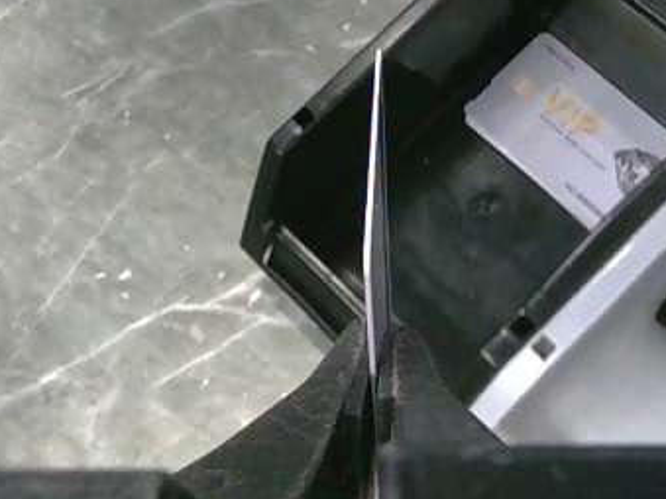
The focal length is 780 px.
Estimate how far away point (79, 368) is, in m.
0.366
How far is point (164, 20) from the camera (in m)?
0.401
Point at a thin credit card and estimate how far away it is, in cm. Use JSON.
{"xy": [549, 112], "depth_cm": 34.9}
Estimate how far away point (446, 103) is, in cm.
35.6
